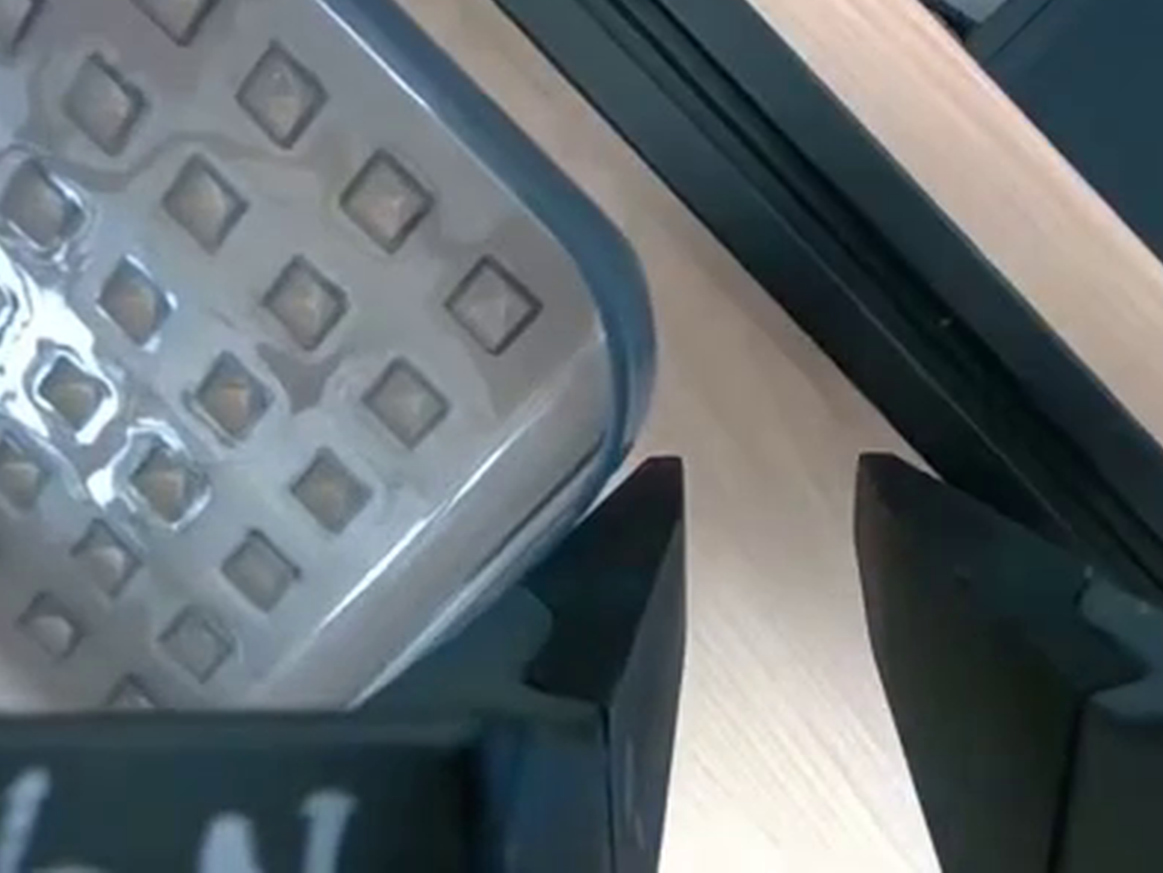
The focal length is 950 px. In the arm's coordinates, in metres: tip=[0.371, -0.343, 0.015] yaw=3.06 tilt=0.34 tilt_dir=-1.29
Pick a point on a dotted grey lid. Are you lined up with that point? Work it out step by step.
Dotted grey lid: at (193, 396)
Spot straight below the gripper: (786, 475)
Gap right in the picture ≈ -0.075 m
Gap up in the picture ≈ 0.010 m
Picture right, in the arm's axes = (cos(yaw), sin(yaw)) = (cos(3.06), sin(3.06)) = (-0.997, 0.082)
Picture up, in the arm's axes = (-sin(yaw), cos(yaw)) = (-0.082, -0.997)
Move = gap right · picture right + gap up · picture up = -0.075 · (-0.997, 0.082) + 0.010 · (-0.082, -0.997) = (0.074, -0.016) m
New position = tip + move = (0.371, -0.343) + (0.074, -0.016) = (0.445, -0.359) m
Distance to move = √(0.074² + (-0.016)²) = 0.076 m
Lined up (within 0.02 m)? 0.076 ≥ 0.02, so no
